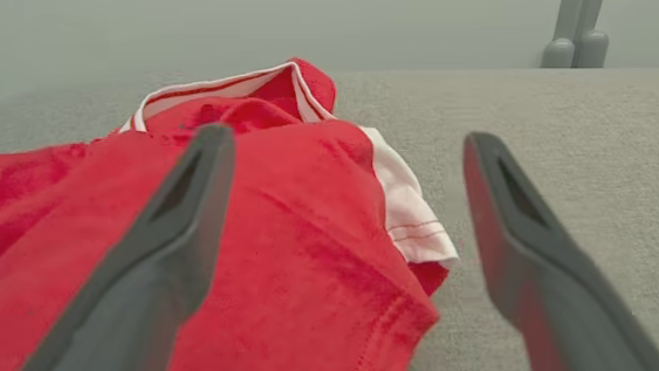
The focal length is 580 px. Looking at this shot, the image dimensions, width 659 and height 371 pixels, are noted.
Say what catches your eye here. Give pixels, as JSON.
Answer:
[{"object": "garment", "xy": [52, 311]}]

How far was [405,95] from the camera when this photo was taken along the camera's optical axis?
39.8 centimetres

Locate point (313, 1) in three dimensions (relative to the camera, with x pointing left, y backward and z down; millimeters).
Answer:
(21, -681, -225)

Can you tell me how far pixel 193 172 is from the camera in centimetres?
9.4

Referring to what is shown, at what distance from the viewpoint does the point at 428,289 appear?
240mm

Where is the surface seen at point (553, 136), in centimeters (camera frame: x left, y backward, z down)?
(-13.8, -35.5, -3.1)

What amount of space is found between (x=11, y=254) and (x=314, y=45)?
0.58 metres

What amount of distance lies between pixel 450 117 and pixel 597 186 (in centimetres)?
10.0

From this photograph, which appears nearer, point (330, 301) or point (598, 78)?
point (330, 301)

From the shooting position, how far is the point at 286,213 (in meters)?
0.19

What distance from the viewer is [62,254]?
17.3cm

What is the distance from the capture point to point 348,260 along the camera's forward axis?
0.650 ft

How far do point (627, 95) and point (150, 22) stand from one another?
0.54 m

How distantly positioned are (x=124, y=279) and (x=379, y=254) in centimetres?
13.5

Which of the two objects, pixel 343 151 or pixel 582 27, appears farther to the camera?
pixel 582 27

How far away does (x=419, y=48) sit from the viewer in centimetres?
73.1

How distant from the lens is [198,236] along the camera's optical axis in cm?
8.5

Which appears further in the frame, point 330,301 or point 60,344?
point 330,301
